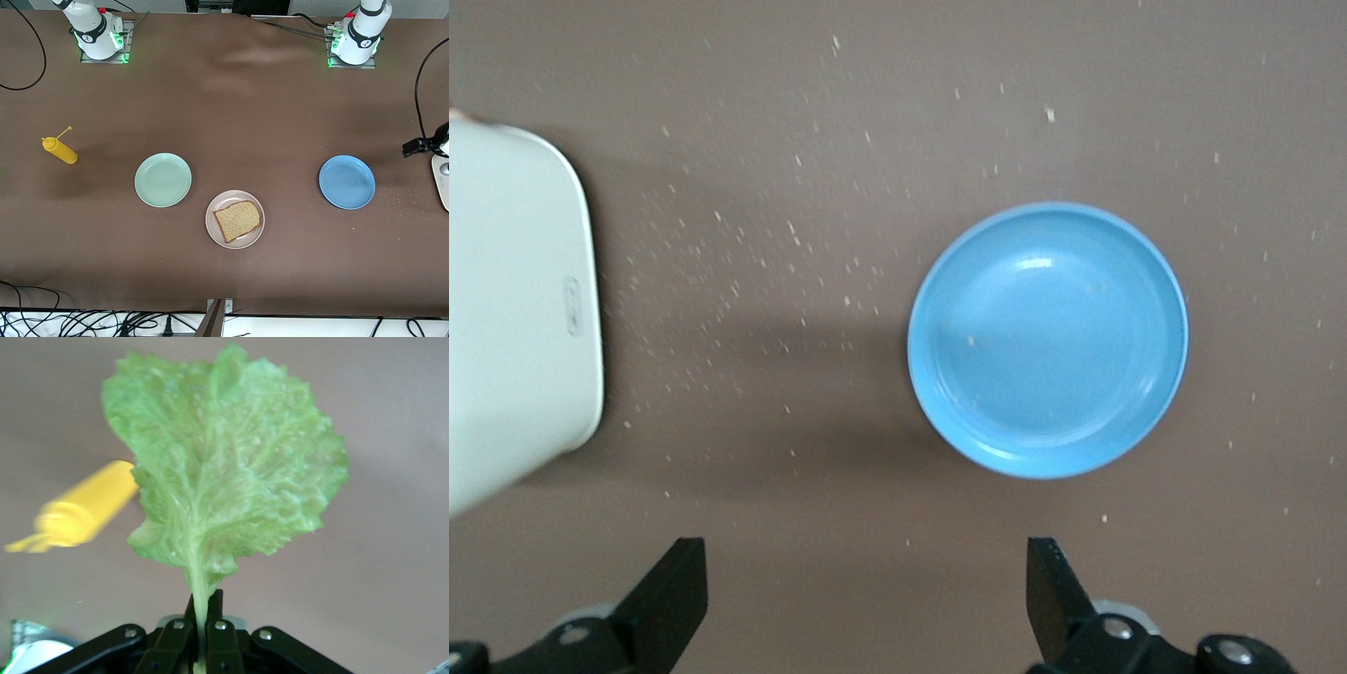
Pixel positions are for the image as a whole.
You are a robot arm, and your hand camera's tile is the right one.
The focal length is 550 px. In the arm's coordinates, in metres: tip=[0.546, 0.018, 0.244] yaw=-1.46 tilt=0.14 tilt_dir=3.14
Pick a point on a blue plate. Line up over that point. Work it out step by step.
Blue plate: at (1048, 341)
Spot straight below the gripper: (894, 349)
Gap right in the image: about 0.114 m
Gap up in the image: about 0.006 m
Image right, in the arm's axes = (cos(yaw), sin(yaw)) = (cos(-1.46), sin(-1.46)) = (0.111, -0.994)
Image up, in the arm's axes = (-sin(yaw), cos(yaw)) = (0.994, 0.111)
Move = gap right * image right + gap up * image up = 0.114 * (0.111, -0.994) + 0.006 * (0.994, 0.111) = (0.019, -0.113) m
Goal = tip + move = (0.546, 0.018) + (0.019, -0.113) = (0.565, -0.095) m
Distance to move = sqrt(0.019^2 + (-0.113)^2) = 0.115 m
Lined up to begin with (within 0.02 m)? 0.115 >= 0.02, so no
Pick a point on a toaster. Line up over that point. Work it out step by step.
Toaster: at (514, 309)
Spot straight below the gripper: (894, 349)
Gap right in the image: about -0.213 m
Gap up in the image: about 0.051 m
Image right, in the arm's axes = (cos(yaw), sin(yaw)) = (cos(-1.46), sin(-1.46)) = (0.111, -0.994)
Image up, in the arm's axes = (-sin(yaw), cos(yaw)) = (0.994, 0.111)
Move = gap right * image right + gap up * image up = -0.213 * (0.111, -0.994) + 0.051 * (0.994, 0.111) = (0.027, 0.217) m
Goal = tip + move = (0.546, 0.018) + (0.027, 0.217) = (0.573, 0.235) m
Distance to move = sqrt(0.027^2 + 0.217^2) = 0.219 m
Lined up to begin with (within 0.02 m)? 0.219 >= 0.02, so no
